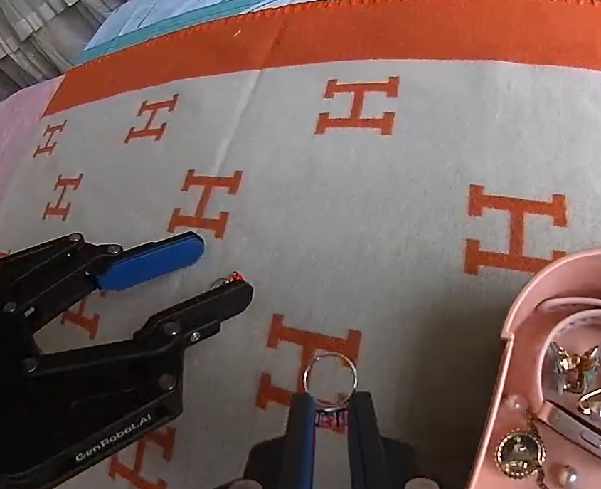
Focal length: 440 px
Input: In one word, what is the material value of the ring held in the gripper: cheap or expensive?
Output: Unknown; the photo can't tell.
Input: How much is the distance from the point seen at (516, 452) to the point seen at (594, 439) in inches?
Output: 1.3in
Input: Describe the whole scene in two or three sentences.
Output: Two black gripper devices are positioned over a pale blanket with an orange border and orange lettering. One gripper holds a thin silver-coloured ring, and another small ring-like item with a red part lies near the other gripper. A pink case containing jewellery sits at the right edge.
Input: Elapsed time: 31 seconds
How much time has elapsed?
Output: 31 seconds
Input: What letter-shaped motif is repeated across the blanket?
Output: The blanket has a repeated letter H on it.
Input: The point seen at (594, 439) — depth in inches?
Output: 4.1in
